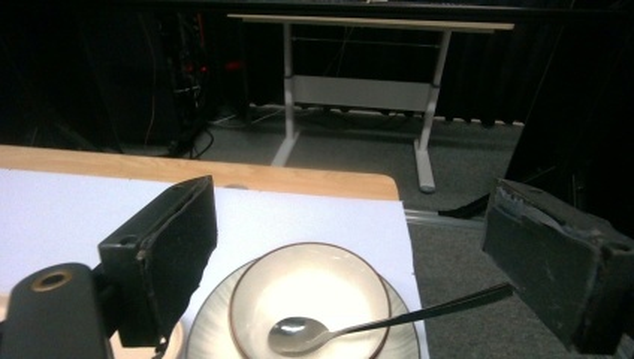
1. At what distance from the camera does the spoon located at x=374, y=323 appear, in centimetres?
The depth is 21.8 centimetres.
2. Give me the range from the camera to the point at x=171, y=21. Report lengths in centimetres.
Somewhere near 178.8 centimetres.
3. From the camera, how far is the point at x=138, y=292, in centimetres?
6.3 centimetres, roughly.
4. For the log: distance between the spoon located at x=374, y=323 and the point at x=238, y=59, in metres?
My estimate is 2.072 metres.
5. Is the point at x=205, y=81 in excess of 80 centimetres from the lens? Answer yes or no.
yes
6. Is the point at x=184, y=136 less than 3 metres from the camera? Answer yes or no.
yes
